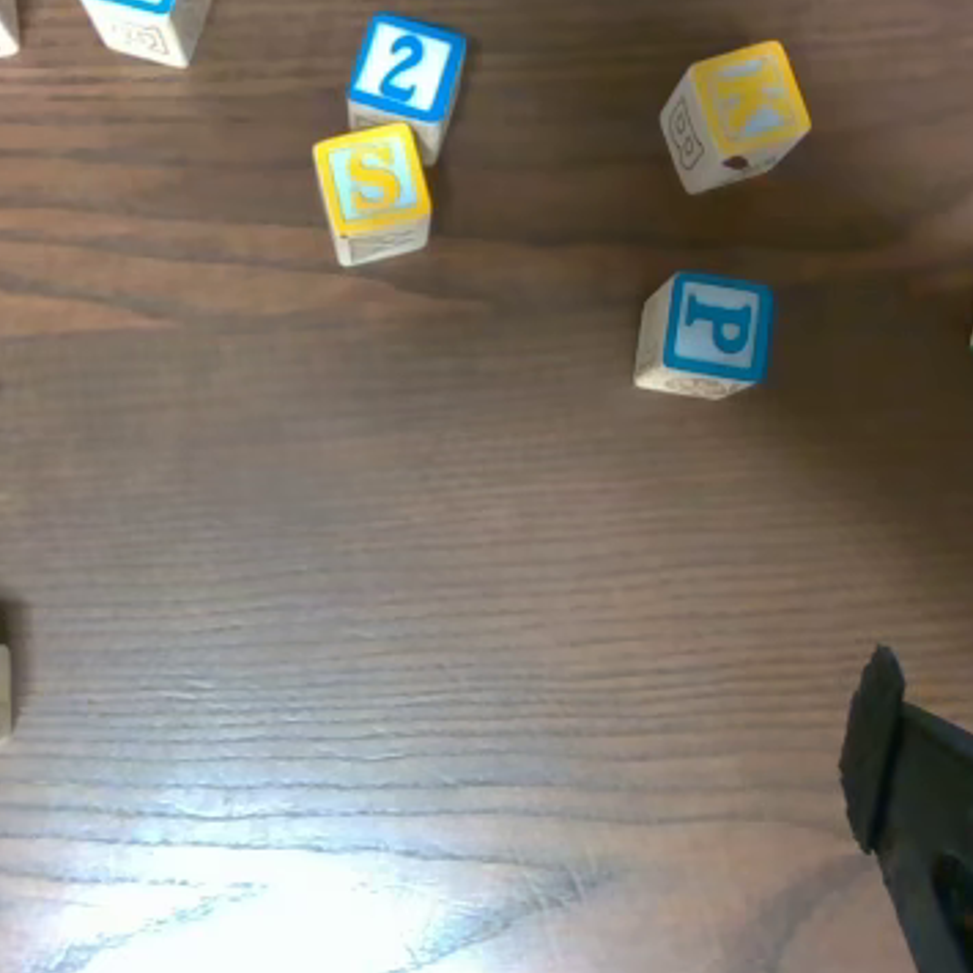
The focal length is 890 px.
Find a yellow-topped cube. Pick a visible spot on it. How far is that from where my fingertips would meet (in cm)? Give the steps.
Where the fingertips would meet: at (384, 810), depth ≈ 9.5 cm
Yellow-topped cube: at (368, 160), depth ≈ 26.2 cm
Ahead = object depth − fingertip depth = 26.2 − 9.5 = 16.7 cm
Right of the fingertips ≈ -0.5 cm
Down from the fingertips ≈ -13.0 cm
Straight-line distance = √(ahead² + right² + down²) = √(16.7² + (-0.5)² + (-13.0)²) = 21.2 cm
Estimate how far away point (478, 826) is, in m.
0.277
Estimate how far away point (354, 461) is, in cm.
28.6
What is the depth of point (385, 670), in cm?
28.1
